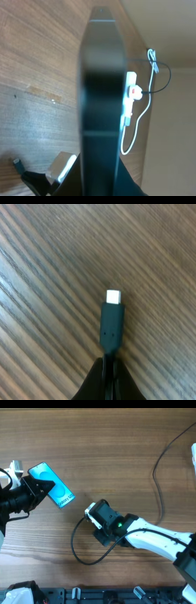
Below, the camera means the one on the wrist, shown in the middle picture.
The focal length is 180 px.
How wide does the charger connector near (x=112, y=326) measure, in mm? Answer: 12mm
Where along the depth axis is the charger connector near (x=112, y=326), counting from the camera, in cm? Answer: 9.0cm
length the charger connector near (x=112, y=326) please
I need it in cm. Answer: 3.5cm
